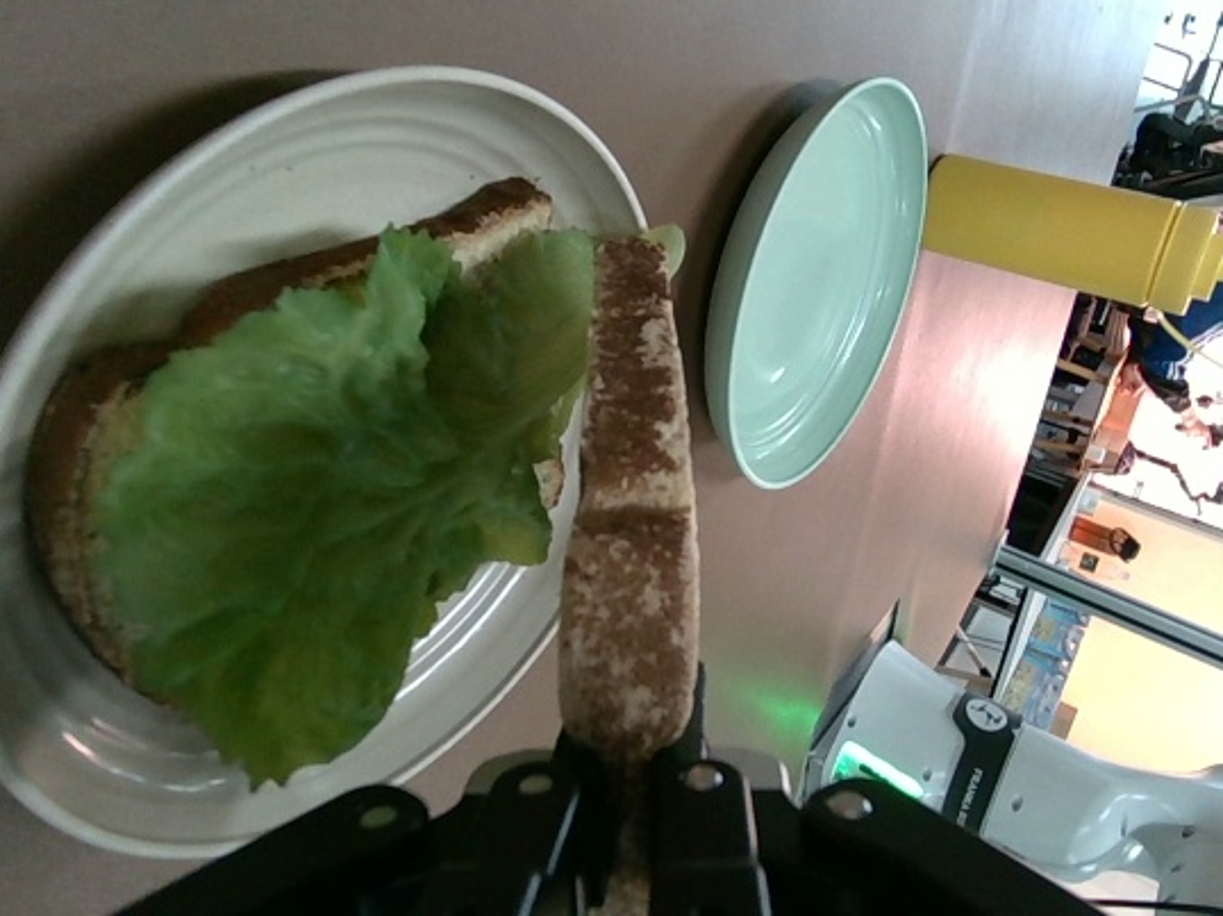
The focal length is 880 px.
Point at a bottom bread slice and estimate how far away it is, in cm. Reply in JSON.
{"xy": [126, 405], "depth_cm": 15.9}
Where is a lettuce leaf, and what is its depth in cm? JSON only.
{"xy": [328, 483], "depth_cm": 17.5}
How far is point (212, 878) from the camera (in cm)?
9.8
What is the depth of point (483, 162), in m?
0.23
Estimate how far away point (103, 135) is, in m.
0.16
